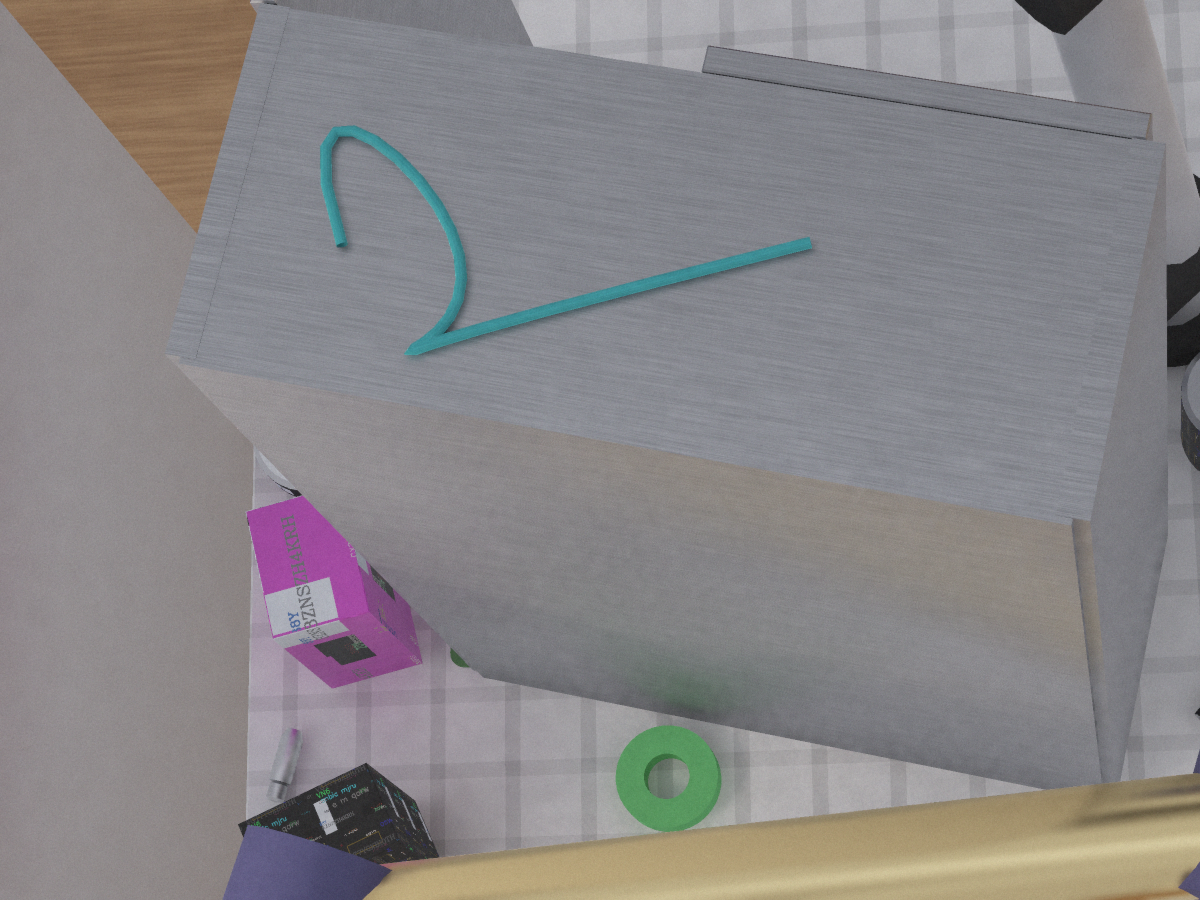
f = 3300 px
The box at (328, 597) — depth? I need it in cm. Round it. Reply in plain English.

The depth of the box at (328, 597) is 221 cm.

Can you see whether the spot at (241, 772) or the plug at (284, 764) is farther from the camera? Reply in plain English.

When the spot at (241, 772) and the plug at (284, 764) are compared by camera distance, the farther is the spot at (241, 772).

Determine whether the spot at (550, 40) or the spot at (1084, 418) is closer to the camera. Reply in plain English.

Measured from the camera, the closer of the spot at (550, 40) and the spot at (1084, 418) is the spot at (1084, 418).

Depth estimate for the spot at (931, 786), please. I need it in cm. Round it. Reply in plain English.

From where the picture was taken, the spot at (931, 786) is about 228 cm away.

Please report the distance between the lens and the spot at (331, 389). I need it in cm. Round it. Reply in plain English.

The spot at (331, 389) lies at roughly 161 cm from the camera.

How far back from the lens is the spot at (1185, 392)? I need it in cm. Round it. Reply in plain English.

By my estimate, the spot at (1185, 392) is 221 cm from the camera.

